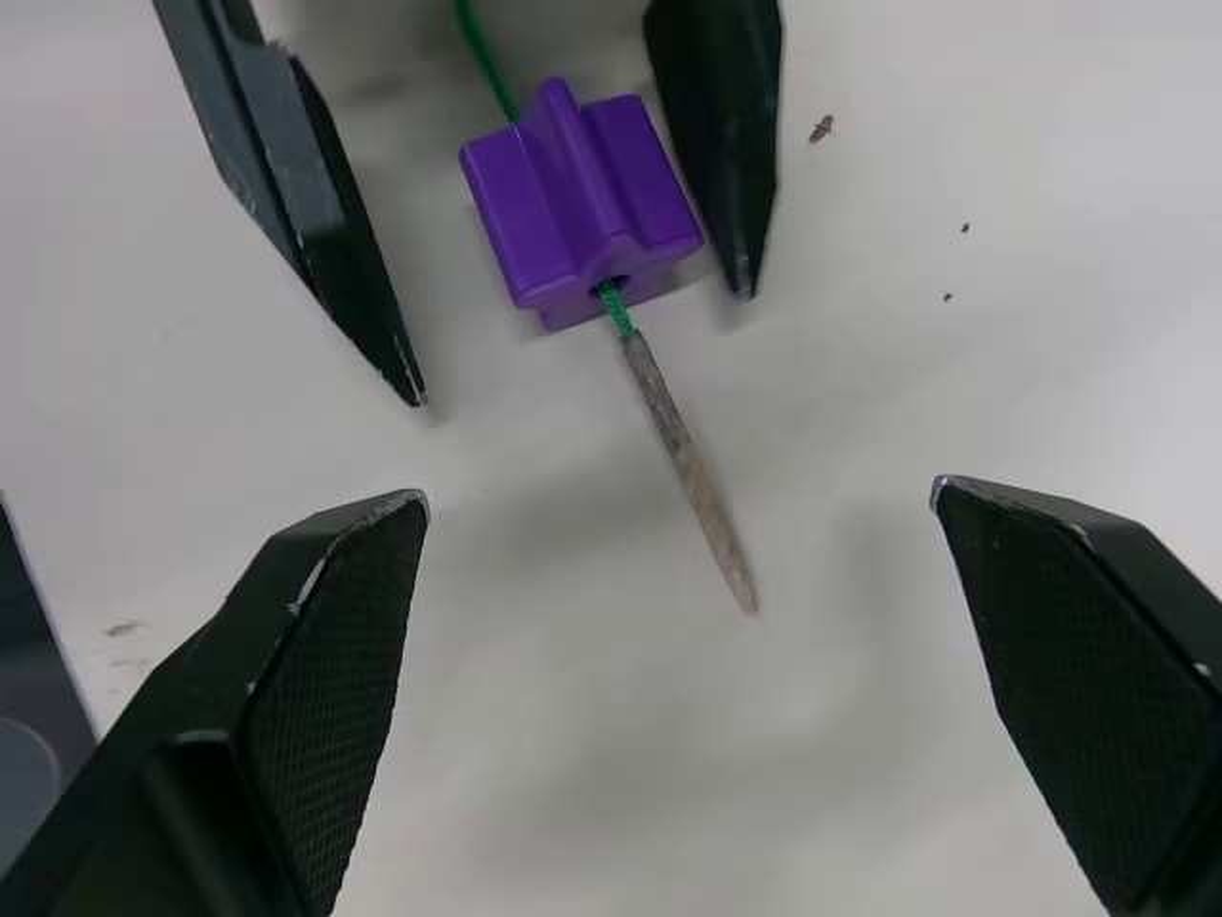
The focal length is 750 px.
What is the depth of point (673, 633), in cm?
12.5
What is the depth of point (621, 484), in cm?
13.0
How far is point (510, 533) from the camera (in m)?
0.126
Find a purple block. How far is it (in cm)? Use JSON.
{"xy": [575, 186], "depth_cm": 11.6}
